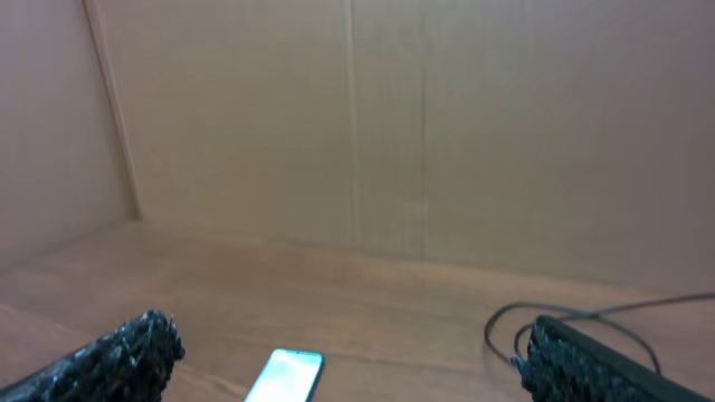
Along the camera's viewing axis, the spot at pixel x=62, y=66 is 89.6 cm out.
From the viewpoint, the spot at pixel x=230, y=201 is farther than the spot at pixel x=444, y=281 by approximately 25.0 cm.
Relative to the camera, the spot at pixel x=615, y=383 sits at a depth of 6.5 cm.
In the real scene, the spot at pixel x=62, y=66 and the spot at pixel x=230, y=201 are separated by 54.3 cm, point to point.
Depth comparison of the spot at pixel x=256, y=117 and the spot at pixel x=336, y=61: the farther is the spot at pixel x=256, y=117.
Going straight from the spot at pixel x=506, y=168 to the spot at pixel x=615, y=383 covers 58.8 cm.
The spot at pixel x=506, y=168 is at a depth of 60.8 cm.
